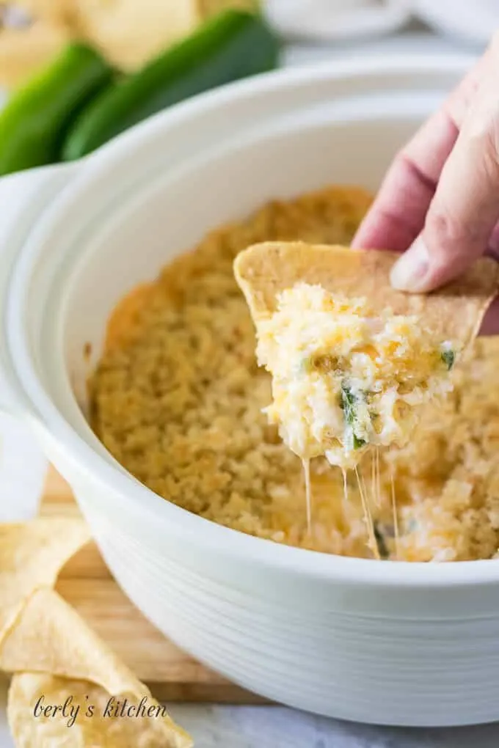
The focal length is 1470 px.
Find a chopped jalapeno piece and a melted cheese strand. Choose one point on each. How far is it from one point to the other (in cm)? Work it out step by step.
Chopped jalapeno piece: pixel (351, 413), depth ≈ 32.5 cm
Melted cheese strand: pixel (368, 517), depth ≈ 35.1 cm
Offset across the image ≈ 2.6 cm
Depth offset = 35.1 − 32.5 = 2.6 cm
Distance = √(offset across the image² + depth offset²) = √(2.6² + 2.6²) = 3.7 cm
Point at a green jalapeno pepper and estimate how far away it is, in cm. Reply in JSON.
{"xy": [177, 77], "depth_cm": 52.1}
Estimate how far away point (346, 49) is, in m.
0.583
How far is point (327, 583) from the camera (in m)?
0.298
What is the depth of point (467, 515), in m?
0.359
